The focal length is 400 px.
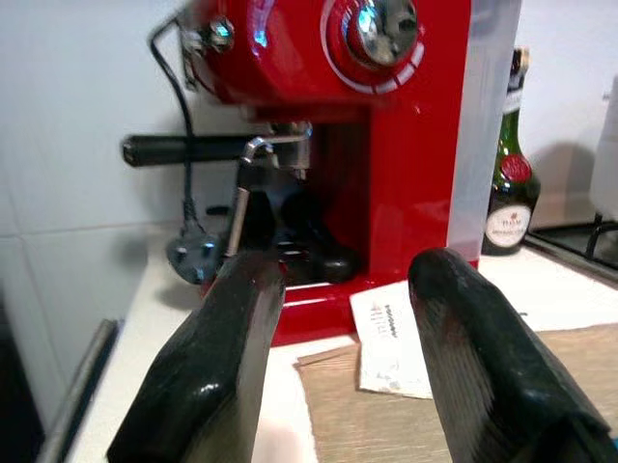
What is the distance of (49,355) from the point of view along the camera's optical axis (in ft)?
1.651

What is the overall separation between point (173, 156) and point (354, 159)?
157mm

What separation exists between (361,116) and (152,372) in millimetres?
265

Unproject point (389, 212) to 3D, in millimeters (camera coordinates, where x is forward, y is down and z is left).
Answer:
(313, -16, -61)

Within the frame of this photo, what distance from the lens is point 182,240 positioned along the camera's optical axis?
32.7cm

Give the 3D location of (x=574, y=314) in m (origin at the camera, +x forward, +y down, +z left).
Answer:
(0.361, 0.076, -0.241)

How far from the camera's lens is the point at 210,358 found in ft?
0.197

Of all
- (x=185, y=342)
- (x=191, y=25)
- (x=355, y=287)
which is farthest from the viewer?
(x=355, y=287)

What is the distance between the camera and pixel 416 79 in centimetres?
28.0

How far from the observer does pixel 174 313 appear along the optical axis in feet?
1.211

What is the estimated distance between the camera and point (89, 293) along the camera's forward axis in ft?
1.617

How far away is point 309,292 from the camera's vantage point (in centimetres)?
31.9

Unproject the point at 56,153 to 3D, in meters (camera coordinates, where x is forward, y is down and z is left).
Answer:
(0.433, -0.088, 0.285)

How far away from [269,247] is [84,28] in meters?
0.299

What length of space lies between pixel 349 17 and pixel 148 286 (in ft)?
1.072

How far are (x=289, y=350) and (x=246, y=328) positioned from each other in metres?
0.253

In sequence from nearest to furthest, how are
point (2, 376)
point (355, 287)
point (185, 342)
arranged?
1. point (185, 342)
2. point (355, 287)
3. point (2, 376)

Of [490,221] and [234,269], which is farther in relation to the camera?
[490,221]

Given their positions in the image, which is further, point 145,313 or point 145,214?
point 145,214

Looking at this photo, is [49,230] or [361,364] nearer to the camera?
[361,364]

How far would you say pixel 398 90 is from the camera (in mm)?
279

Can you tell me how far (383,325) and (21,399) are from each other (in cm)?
42.5

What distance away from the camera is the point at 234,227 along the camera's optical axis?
1.002ft
